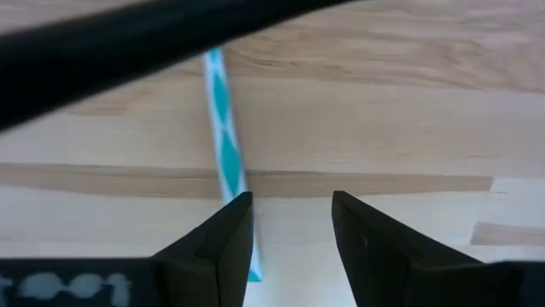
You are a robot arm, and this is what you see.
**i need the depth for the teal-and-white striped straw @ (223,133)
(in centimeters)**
13.5cm

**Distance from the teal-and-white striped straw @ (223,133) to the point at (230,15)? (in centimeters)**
5.1cm

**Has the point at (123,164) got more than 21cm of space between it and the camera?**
no

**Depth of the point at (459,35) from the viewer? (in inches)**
5.1in

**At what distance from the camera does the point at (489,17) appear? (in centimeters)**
12.7cm

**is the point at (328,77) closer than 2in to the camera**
no

